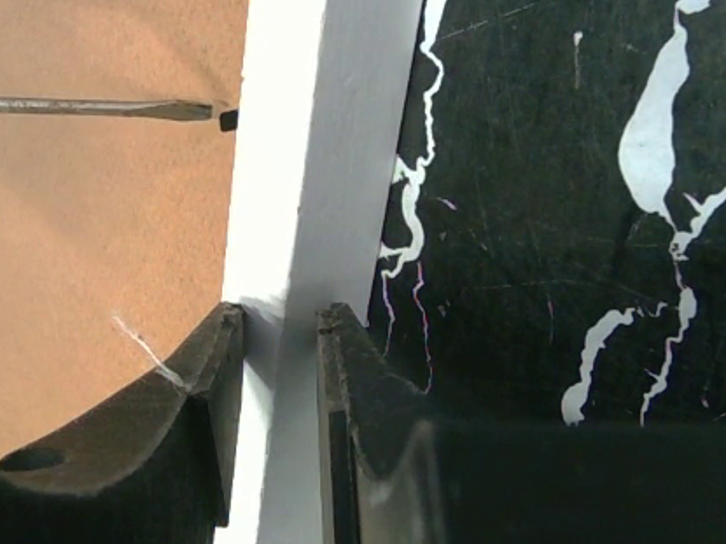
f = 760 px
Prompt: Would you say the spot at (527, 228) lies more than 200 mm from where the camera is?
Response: no

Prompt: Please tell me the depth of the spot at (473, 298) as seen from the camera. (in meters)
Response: The camera is 0.142 m from the spot at (473, 298).

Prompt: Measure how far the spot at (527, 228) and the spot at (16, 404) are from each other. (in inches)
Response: 9.0 in

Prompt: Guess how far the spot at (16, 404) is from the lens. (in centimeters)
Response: I'd estimate 28.3 cm.

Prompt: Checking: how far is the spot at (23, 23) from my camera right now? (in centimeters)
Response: 20.9 cm from the camera.

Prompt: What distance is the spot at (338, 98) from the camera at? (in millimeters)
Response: Estimated at 128 mm.

